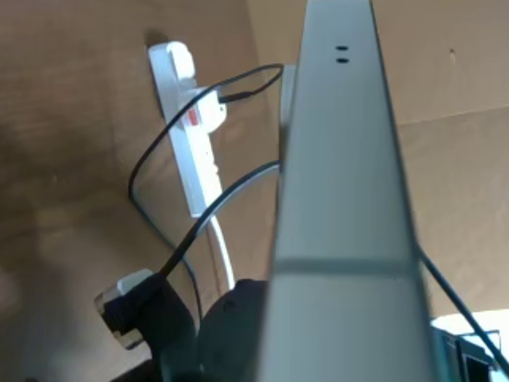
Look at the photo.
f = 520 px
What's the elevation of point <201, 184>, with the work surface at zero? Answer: about 2.2 cm
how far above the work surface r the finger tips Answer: about 26.0 cm
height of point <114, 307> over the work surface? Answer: about 8.2 cm
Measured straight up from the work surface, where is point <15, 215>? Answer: about 0.0 cm
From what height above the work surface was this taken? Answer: about 28.3 cm
